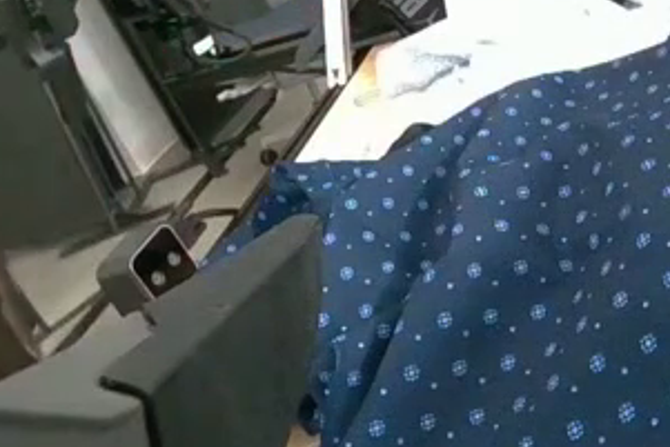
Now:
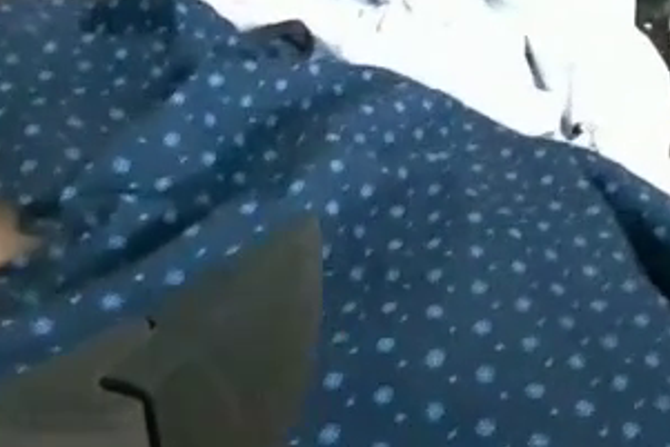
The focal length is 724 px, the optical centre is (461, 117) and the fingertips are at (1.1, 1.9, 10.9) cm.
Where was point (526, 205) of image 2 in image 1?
out of view
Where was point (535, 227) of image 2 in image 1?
out of view
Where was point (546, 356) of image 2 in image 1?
out of view
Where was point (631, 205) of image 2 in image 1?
out of view
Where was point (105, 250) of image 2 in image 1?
[348, 389]
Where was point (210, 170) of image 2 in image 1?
[396, 274]
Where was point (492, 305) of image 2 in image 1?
out of view
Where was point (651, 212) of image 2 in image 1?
out of view
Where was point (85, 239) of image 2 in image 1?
[327, 394]
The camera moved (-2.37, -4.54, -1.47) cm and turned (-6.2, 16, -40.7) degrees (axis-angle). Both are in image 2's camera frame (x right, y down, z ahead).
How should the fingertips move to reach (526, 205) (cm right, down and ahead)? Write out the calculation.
Match in image 1: out of view, so can't triangulate
Depth by eye: about 30.8 cm
Right of the camera = (x - centre x) * depth / focal length = (526 - 461) * 30.8 / 724 = 2.8 cm
Down from the camera = (y - centre y) * depth / focal length = (205 - 117) * 30.8 / 724 = 3.7 cm
Offset = (right, down, depth) - fingertips = (2.8, 3.7, 30.8) - (1.1, 1.9, 10.9) = (1.7, 1.8, 19.9) cm
Would the fingertips close on that exact spot? no
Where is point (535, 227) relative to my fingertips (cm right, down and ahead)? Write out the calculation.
Match in image 1: out of view, so can't triangulate
Depth by eye: about 29.6 cm
Right of the camera = (x - centre x) * depth / focal length = (535 - 461) * 29.6 / 724 = 3.0 cm
Down from the camera = (y - centre y) * depth / focal length = (227 - 117) * 29.6 / 724 = 4.5 cm
Offset = (right, down, depth) - fingertips = (3.0, 4.5, 29.6) - (1.1, 1.9, 10.9) = (1.9, 2.6, 18.7) cm
Would the fingertips close on that exact spot? no
